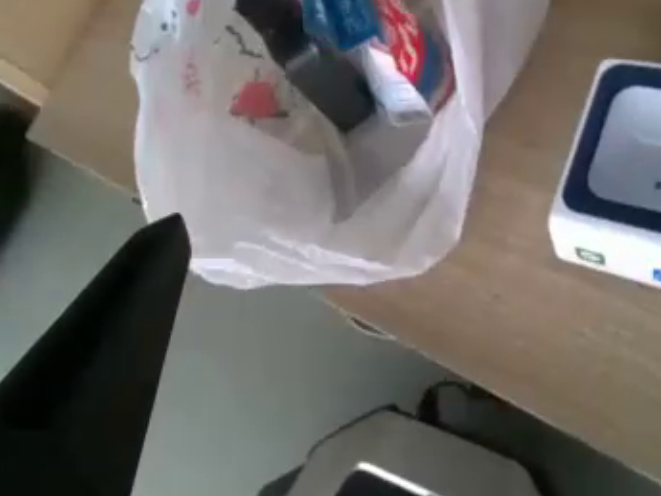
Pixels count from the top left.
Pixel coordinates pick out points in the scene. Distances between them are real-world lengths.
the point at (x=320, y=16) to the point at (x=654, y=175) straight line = 206 mm
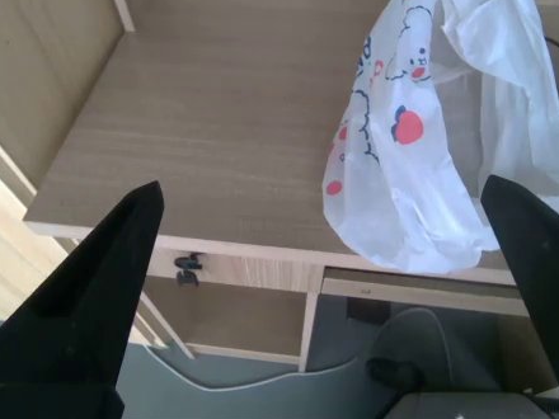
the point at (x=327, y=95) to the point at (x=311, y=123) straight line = 55 mm
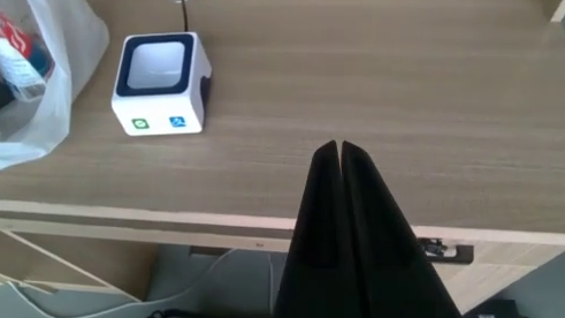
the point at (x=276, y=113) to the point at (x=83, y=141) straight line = 248 mm
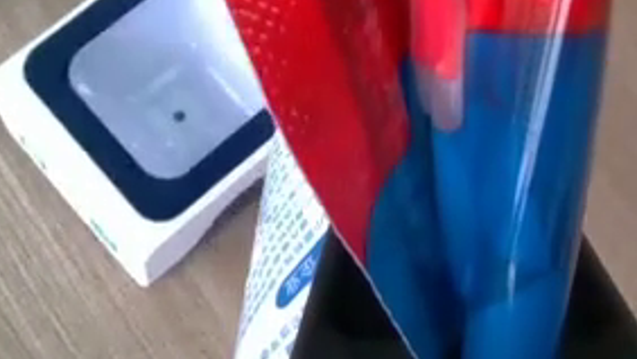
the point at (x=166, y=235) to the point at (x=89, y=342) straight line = 73 mm
